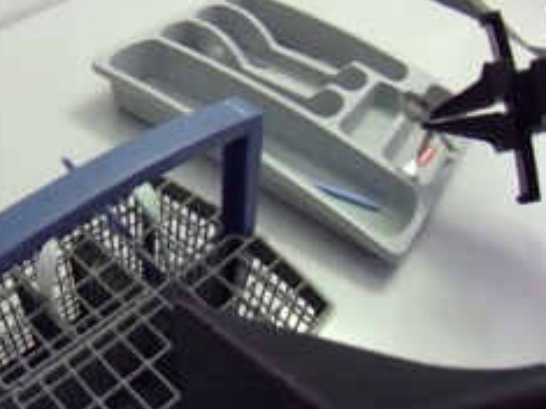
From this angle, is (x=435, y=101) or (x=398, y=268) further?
(x=435, y=101)

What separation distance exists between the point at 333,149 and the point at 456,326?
200 mm

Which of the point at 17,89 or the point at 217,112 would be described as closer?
the point at 217,112

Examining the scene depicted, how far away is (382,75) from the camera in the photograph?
2.086 feet

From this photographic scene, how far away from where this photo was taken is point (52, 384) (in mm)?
209

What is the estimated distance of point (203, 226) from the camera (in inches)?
11.42

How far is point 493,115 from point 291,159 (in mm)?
207

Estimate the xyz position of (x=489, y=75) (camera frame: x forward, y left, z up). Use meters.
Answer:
(0.415, -0.191, 0.101)

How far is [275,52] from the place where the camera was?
63.6cm

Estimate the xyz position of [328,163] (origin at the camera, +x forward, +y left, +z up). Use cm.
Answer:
(51.6, -5.6, 3.9)

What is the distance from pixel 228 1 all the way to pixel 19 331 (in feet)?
1.791

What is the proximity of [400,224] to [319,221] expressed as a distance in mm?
79

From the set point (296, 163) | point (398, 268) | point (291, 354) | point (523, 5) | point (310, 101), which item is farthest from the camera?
point (523, 5)

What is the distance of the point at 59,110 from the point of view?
0.533m

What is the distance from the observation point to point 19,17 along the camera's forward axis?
0.686 meters

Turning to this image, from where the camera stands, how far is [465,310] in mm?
436

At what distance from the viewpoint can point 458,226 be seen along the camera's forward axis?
50.5 centimetres
